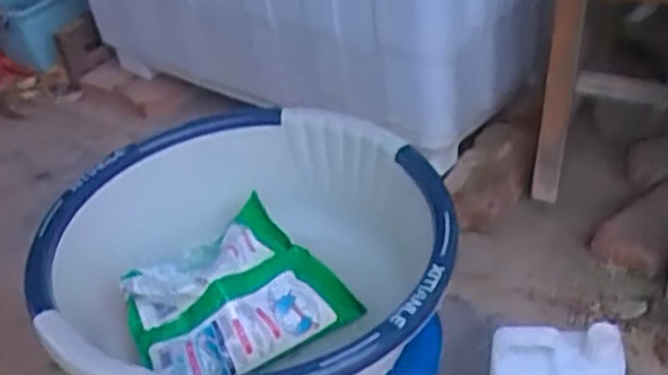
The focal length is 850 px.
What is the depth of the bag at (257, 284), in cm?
75.6
